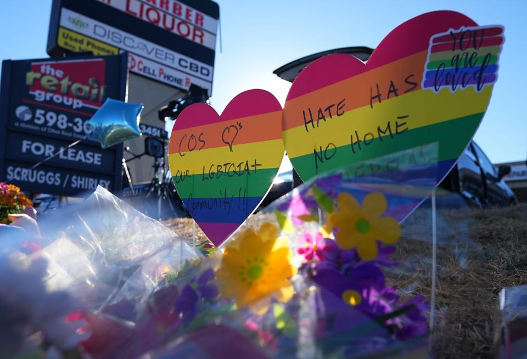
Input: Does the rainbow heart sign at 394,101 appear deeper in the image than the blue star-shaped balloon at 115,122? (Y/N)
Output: N
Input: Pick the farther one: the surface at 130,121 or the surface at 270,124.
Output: the surface at 130,121
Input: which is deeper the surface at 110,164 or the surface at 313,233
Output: the surface at 110,164
